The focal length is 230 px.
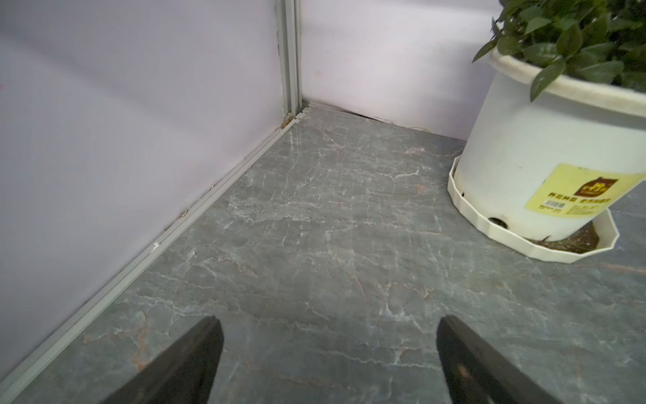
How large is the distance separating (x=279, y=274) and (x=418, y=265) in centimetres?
13.2

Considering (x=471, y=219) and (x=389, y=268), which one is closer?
(x=389, y=268)

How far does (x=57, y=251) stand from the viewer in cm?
18.4

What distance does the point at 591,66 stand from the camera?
0.16 meters

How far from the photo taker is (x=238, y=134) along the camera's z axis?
0.35 metres

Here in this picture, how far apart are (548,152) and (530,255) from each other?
103 millimetres

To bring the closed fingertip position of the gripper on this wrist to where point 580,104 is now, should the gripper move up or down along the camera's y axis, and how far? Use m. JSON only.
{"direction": "up", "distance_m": 0.113}

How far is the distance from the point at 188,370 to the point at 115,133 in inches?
8.70

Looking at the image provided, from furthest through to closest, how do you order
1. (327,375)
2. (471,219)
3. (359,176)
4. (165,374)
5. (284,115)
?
1. (284,115)
2. (359,176)
3. (471,219)
4. (327,375)
5. (165,374)

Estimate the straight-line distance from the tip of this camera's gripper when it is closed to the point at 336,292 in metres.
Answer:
0.10

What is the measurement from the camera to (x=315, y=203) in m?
0.27

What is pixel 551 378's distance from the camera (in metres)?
0.16

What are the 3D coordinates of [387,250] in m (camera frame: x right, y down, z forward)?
(0.063, 0.048, 0.229)

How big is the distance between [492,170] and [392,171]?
0.12 meters

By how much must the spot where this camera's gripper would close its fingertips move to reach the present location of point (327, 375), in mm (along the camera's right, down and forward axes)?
(1, 63, 61)

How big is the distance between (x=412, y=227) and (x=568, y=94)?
154mm

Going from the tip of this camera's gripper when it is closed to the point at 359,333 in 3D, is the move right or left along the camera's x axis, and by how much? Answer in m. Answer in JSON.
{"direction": "right", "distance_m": 0.026}

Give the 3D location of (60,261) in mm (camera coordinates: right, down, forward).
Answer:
(-219, 47, 186)

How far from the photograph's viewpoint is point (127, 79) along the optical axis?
8.08 inches

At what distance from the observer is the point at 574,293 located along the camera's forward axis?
205 mm

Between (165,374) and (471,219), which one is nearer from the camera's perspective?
(165,374)

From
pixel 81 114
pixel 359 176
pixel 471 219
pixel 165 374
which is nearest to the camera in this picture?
pixel 165 374

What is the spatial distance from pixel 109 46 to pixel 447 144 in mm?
424

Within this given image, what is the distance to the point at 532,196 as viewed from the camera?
0.21 m

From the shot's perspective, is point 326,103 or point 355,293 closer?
point 355,293

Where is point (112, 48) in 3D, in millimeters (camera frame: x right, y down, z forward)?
(-178, -118, 189)

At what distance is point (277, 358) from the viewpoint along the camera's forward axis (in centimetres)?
16.2
